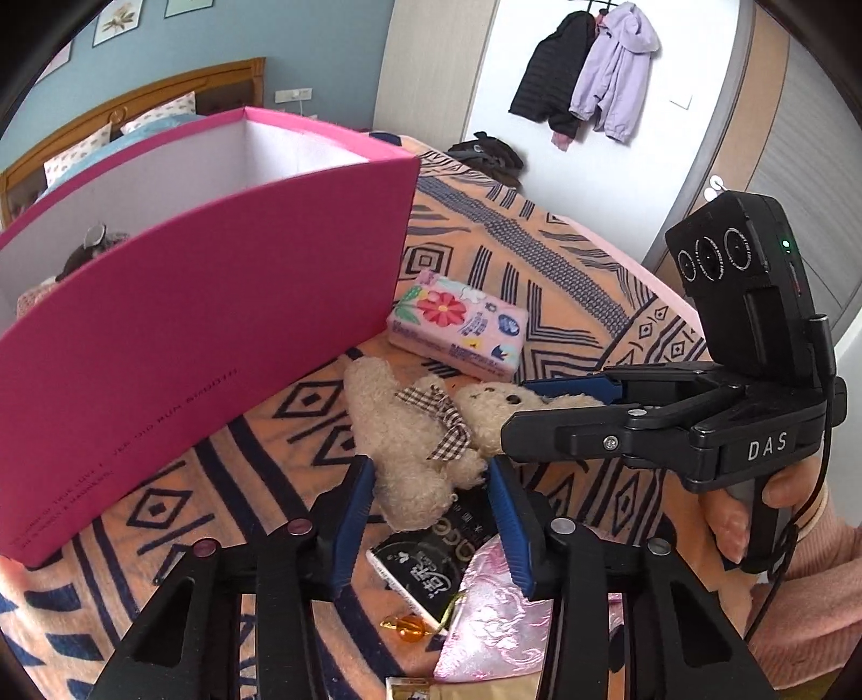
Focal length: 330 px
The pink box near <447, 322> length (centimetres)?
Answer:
around 7.2 cm
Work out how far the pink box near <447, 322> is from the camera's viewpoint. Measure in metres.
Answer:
0.174 m.
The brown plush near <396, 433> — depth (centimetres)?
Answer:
About 12.0 cm.
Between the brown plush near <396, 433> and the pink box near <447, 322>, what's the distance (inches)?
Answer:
Approximately 3.0 in.
